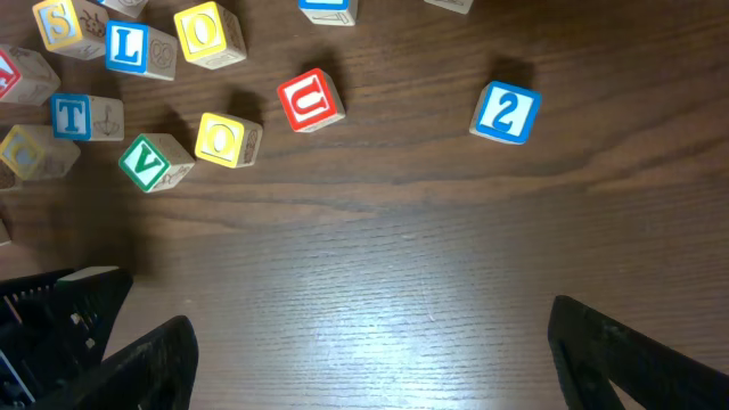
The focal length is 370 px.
Q: Give the straight-line distance between the green-edged block near (142,163) and the tool tip.
A: 222 millimetres from the fingertips.
Q: The yellow block near (198,22): lateral and vertical shift needed to align the TCP?
A: 102 millimetres left and 79 millimetres up to line up with the yellow block near (198,22).
Q: Project the fingertip-to-yellow block near (198,22) vector onto the approach axis: how long is it?
A: The yellow block near (198,22): 181 millimetres.
